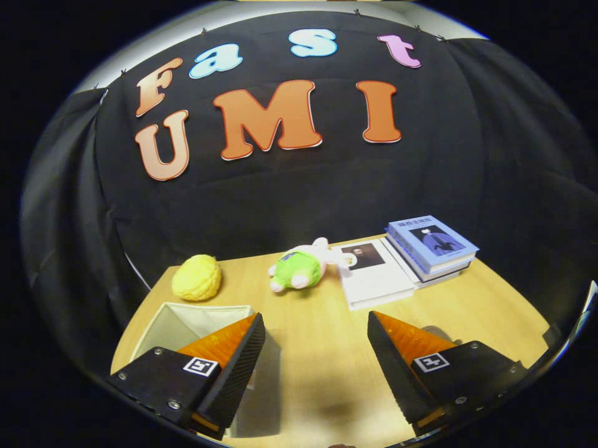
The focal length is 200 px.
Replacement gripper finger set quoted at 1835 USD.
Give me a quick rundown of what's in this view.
A wrist-style fisheye view shows a light wooden table with a yellow fuzzy ball-like item, a green and white plush toy, some books and an open pale bin. Behind it hangs a black cloth with colorful letters reading "Fast UMI". Two black gripper fingers with orange inserts reach in from the bottom.

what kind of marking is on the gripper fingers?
Black-and-white square fiducial-style tags

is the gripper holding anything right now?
No, the jaws are open with nothing between them.

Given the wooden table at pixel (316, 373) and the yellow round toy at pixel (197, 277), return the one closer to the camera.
The wooden table.

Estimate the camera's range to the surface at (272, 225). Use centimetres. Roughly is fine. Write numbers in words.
Seventy-eight centimetres.

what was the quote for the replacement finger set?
It was quoted at 1835 USD.

